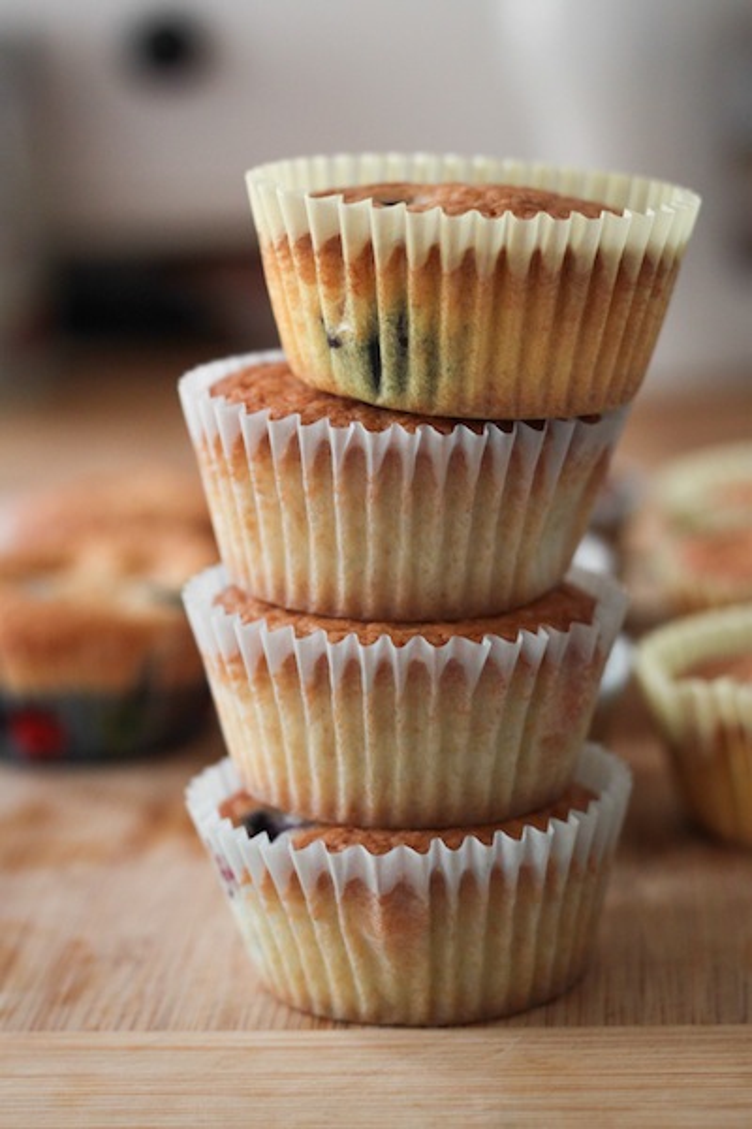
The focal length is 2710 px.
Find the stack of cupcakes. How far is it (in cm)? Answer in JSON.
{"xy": [422, 578], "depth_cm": 41.8}
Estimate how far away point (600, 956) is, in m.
0.46
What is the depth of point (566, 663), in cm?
42.5
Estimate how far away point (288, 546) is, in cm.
42.0
